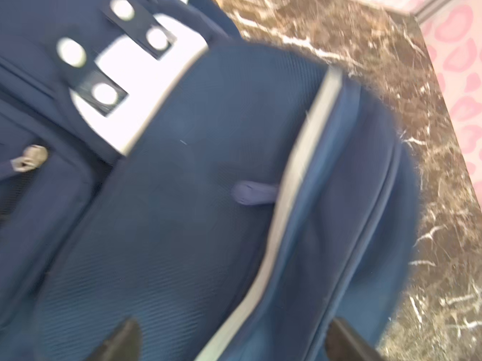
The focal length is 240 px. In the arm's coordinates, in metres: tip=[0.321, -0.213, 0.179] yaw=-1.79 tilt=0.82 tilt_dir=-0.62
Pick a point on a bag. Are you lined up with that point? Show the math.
Bag: at (241, 232)
Where the gripper would land if lowered straight down: (187, 306)
Gap right in the image ~ 0.034 m
Gap up in the image ~ 0.044 m
Image right, in the arm's axes = (cos(yaw), sin(yaw)) = (cos(-1.79), sin(-1.79)) = (-0.217, -0.976)
Image up, in the arm's axes = (-sin(yaw), cos(yaw)) = (0.976, -0.217)
Move = gap right * image right + gap up * image up = 0.034 * (-0.217, -0.976) + 0.044 * (0.976, -0.217) = (0.036, -0.043) m
New position = tip + move = (0.321, -0.213) + (0.036, -0.043) = (0.357, -0.256) m
Distance to move = sqrt(0.036**2 + (-0.043)**2) = 0.056 m
Lined up (within 0.02 m)? 0.056 >= 0.02, so no
